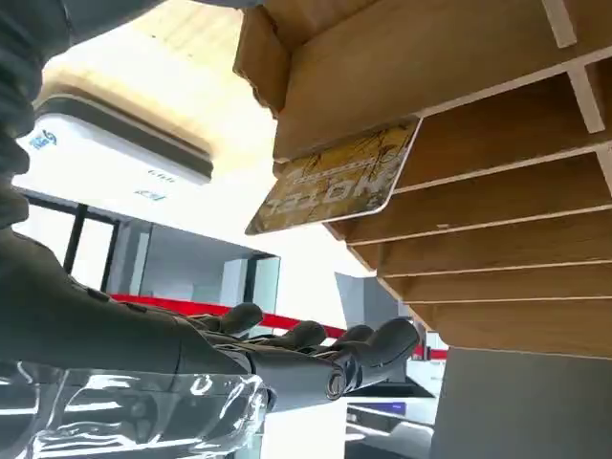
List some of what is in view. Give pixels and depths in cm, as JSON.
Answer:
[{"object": "yellowish printed card", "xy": [338, 182], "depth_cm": 12.3}, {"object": "wooden divider box", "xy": [497, 143], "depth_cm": 12.7}]

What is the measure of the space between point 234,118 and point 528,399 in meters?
0.281

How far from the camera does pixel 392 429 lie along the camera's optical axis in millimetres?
7501

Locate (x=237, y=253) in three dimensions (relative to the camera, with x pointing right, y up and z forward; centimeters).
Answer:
(-66.3, -23.7, 404.0)

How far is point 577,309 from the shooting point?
0.606 ft

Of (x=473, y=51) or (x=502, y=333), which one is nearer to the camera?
(x=473, y=51)

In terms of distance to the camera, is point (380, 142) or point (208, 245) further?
point (208, 245)

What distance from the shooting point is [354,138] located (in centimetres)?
13.5

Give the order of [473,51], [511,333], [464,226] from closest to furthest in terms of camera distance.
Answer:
[473,51], [464,226], [511,333]

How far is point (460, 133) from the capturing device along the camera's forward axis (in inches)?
5.43

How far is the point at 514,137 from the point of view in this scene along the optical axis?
0.123 meters

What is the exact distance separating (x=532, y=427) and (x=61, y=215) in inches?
131.39

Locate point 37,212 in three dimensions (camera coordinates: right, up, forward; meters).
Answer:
(-1.880, 0.118, 2.898)

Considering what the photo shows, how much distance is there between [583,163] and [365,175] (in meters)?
0.075

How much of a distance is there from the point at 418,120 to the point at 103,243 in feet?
11.434

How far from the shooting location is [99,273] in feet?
10.402

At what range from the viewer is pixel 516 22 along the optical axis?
0.105m

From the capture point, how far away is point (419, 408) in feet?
24.752
